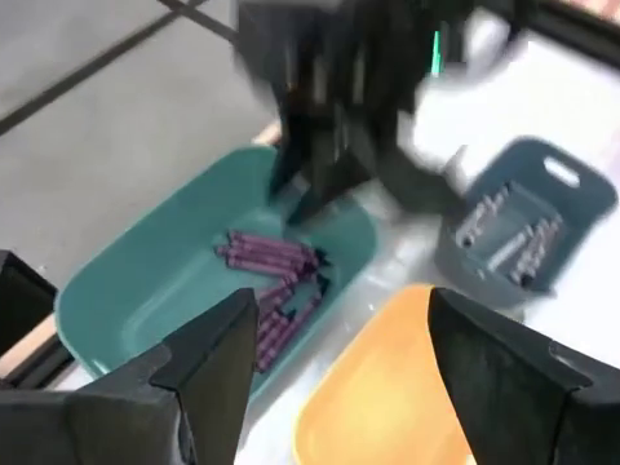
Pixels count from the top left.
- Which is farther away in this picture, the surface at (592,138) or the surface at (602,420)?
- I think the surface at (592,138).
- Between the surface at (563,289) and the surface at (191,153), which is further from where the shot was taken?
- The farther one is the surface at (191,153).
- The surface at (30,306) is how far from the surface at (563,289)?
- About 79.9 cm, straight-line.
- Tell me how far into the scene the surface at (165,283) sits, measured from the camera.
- The surface at (165,283) sits about 35.1 cm away.
